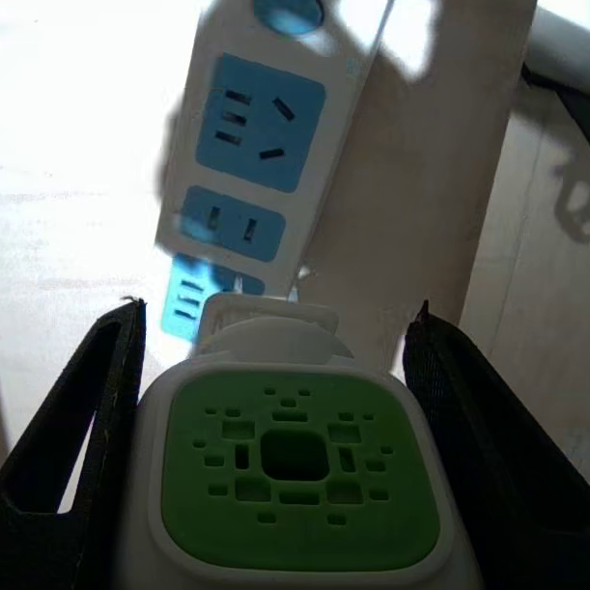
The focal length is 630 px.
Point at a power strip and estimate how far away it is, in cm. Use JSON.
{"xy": [285, 46], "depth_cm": 17.9}
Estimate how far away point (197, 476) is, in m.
0.08
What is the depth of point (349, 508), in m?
0.08
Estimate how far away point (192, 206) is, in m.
0.21
